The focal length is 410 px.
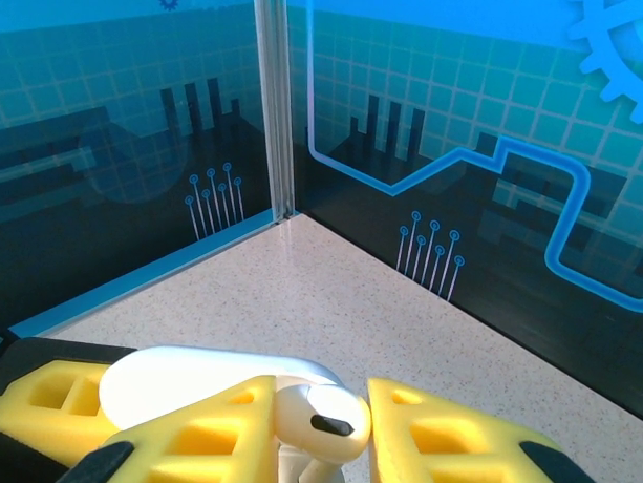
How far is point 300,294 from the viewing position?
71.2 centimetres

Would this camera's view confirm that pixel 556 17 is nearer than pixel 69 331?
Yes

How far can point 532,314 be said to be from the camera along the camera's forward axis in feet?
1.939

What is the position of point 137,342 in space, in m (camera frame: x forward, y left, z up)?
(0.622, 0.282, -0.155)

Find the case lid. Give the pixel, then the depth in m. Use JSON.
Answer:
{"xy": [190, 373], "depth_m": 0.095}

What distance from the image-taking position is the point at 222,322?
657 millimetres

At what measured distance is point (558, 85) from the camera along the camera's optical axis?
45.7 cm

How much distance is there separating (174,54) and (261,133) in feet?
0.766

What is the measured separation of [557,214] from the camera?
0.511 m

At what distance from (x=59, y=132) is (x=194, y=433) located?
0.661 meters

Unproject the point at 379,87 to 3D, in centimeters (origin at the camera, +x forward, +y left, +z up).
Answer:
(63.9, -8.9, 23.8)

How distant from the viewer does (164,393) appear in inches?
3.69

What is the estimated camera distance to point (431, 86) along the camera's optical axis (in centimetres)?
57.3

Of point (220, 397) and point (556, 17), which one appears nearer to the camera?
point (220, 397)

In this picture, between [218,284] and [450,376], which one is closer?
[450,376]

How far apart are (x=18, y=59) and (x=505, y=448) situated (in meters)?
0.679

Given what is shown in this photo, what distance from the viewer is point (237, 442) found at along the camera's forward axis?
63 mm

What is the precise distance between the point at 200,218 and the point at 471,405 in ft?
1.938
